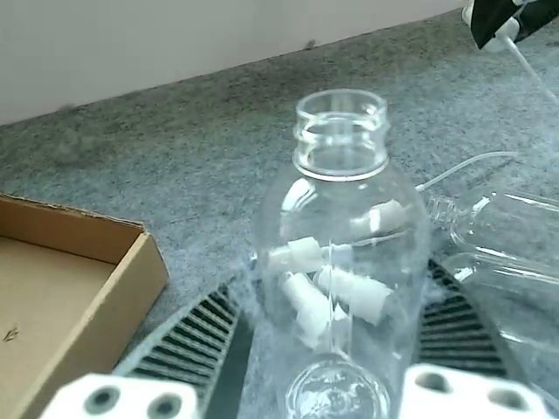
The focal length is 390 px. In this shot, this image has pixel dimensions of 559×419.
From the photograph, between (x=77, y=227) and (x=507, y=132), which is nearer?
(x=77, y=227)

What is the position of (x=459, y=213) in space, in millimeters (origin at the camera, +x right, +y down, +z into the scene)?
(116, 3, 253)

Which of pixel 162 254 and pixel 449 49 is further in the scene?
pixel 449 49

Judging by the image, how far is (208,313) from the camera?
0.349 feet

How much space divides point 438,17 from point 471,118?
21.0cm

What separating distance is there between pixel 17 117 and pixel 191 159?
20.3 cm

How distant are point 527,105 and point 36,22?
42.7 centimetres

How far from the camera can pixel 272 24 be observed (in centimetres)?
41.6

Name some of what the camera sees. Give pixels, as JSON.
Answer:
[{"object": "clear open-necked bottle", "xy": [341, 236]}]

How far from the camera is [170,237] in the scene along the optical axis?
0.260 metres

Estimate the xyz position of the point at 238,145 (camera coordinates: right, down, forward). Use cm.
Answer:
(-3.4, -5.3, 32.7)

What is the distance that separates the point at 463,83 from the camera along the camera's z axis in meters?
0.364

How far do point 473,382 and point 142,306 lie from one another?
0.176 metres

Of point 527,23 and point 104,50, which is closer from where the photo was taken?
point 527,23

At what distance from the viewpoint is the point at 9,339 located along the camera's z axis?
0.214 m

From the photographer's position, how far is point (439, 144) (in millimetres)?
304

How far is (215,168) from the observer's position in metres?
0.308

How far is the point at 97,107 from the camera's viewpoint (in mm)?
392
